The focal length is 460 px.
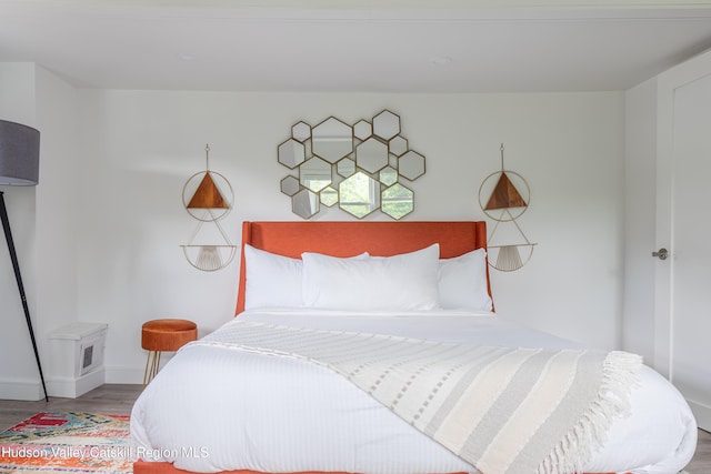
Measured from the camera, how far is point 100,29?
2643 millimetres

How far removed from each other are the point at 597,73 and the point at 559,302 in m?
1.78

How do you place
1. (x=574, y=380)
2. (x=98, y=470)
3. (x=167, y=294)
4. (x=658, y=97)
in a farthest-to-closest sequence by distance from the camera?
(x=167, y=294) > (x=658, y=97) > (x=98, y=470) > (x=574, y=380)

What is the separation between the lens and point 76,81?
11.8ft

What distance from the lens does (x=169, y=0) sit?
238 centimetres

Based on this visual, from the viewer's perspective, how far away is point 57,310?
349 cm

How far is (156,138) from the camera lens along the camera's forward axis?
12.4ft

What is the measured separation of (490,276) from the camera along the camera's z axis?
3809 mm

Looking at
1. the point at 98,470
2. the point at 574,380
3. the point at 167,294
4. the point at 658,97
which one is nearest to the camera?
the point at 574,380

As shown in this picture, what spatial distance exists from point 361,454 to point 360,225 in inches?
88.0

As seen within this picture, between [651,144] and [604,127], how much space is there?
404 mm

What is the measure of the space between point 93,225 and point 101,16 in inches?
73.3

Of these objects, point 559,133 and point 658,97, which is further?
point 559,133

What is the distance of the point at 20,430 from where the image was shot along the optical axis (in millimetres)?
2719

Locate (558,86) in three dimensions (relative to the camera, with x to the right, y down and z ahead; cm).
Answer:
(158, -118, 362)

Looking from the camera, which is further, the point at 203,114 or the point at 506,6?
the point at 203,114

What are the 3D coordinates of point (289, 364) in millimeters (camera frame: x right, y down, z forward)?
(-249, 481, 1748)

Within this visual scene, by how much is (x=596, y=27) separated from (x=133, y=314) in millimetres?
3793

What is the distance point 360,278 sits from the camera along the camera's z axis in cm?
305

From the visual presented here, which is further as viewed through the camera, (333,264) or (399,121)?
(399,121)

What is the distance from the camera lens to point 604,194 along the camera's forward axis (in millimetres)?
3801

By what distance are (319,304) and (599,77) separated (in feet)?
8.61

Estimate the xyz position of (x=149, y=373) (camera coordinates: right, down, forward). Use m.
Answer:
(-1.61, 1.07, 3.64)
